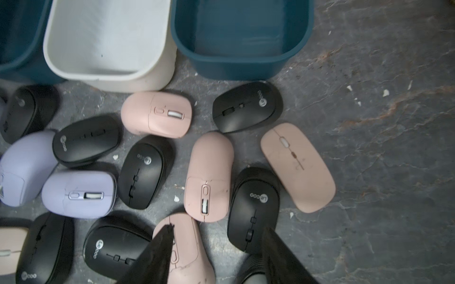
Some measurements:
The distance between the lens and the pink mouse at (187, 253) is 19 cm.
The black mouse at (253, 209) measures 6 cm across.
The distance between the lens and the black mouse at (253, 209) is 19 cm.
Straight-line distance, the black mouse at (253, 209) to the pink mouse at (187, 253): 9 cm.
